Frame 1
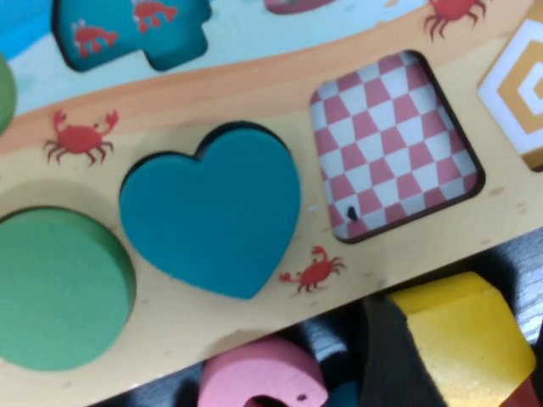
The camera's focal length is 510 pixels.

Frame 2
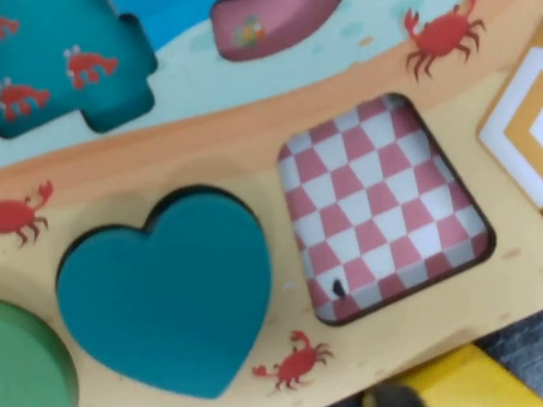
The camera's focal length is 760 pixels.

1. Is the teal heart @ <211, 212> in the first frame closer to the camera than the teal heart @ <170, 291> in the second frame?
yes
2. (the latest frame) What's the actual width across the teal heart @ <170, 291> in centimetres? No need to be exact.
3 cm
